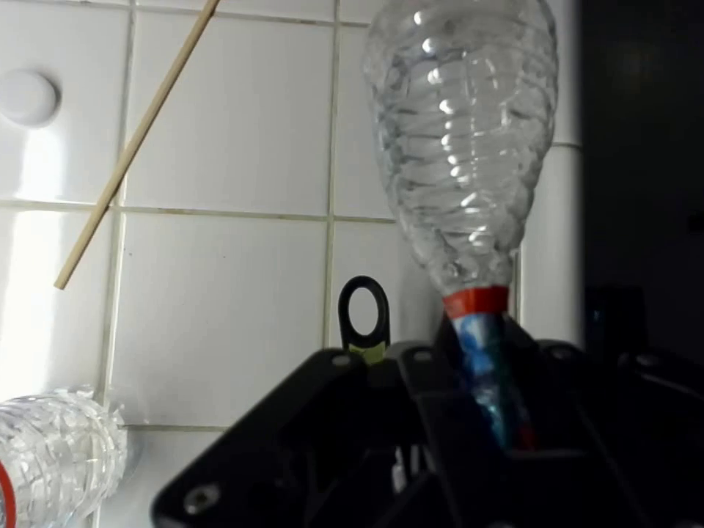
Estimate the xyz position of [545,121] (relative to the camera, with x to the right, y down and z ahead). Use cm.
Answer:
(5.2, -3.8, 14.2)

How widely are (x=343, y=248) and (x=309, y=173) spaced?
46mm

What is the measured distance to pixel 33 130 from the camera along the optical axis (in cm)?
30.0

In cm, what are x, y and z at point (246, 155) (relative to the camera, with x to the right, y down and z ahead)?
(-5.8, -6.1, 30.2)

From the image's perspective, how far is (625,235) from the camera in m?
1.205

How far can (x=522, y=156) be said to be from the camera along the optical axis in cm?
13.9

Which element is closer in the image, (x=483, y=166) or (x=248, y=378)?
(x=483, y=166)

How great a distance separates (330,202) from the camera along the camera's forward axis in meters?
0.300

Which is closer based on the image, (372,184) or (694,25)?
(372,184)

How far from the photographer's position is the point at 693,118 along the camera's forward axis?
1.254 metres

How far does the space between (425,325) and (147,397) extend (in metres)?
0.151

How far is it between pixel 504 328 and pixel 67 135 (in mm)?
269

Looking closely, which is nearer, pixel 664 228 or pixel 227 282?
pixel 227 282

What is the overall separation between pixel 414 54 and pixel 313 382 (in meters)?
0.088

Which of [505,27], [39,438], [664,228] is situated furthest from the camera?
[664,228]

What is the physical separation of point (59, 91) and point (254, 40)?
0.110 m

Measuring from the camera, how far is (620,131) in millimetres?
1243

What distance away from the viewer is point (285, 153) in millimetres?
303

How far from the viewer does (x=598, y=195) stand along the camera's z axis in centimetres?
121.7

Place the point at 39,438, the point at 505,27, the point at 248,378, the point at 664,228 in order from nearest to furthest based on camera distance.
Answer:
1. the point at 505,27
2. the point at 39,438
3. the point at 248,378
4. the point at 664,228

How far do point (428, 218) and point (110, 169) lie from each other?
220 mm

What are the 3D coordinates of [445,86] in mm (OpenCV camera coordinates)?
(24, -46, 139)

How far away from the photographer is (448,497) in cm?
7.7
